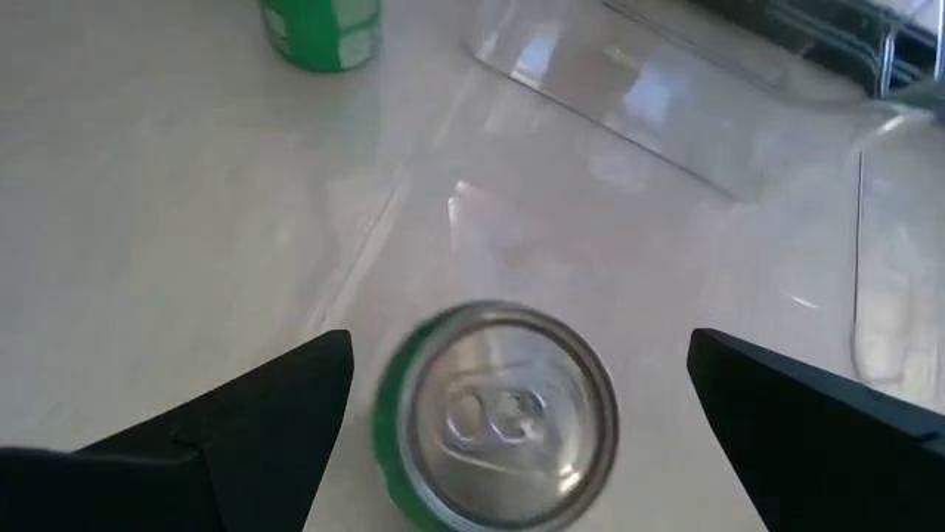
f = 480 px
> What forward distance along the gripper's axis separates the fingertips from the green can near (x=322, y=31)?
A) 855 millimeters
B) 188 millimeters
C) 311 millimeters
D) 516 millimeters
B
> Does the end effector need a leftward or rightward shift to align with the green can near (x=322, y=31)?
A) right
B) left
B
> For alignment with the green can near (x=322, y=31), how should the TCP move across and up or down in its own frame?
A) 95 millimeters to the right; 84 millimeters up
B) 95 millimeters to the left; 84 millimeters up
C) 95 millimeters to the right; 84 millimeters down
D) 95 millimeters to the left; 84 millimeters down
B
